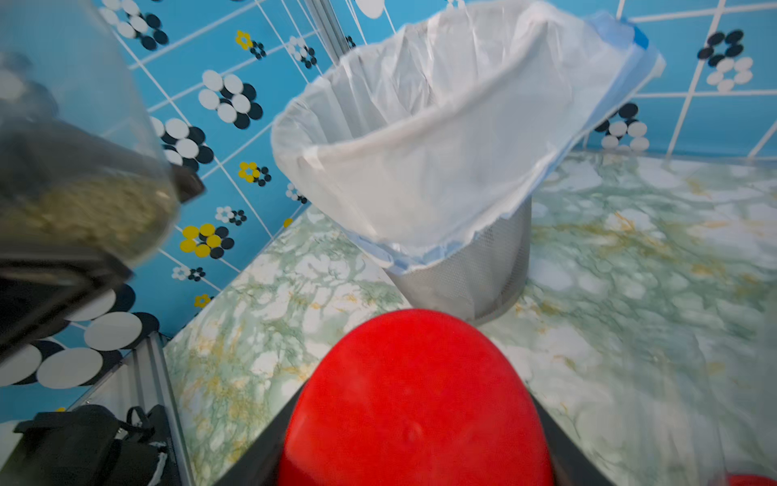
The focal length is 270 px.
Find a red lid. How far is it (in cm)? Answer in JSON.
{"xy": [414, 409], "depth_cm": 6.6}
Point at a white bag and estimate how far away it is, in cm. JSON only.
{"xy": [422, 139], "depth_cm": 15.2}
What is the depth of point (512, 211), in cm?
18.9
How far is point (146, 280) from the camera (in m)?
0.550
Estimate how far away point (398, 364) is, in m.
0.073
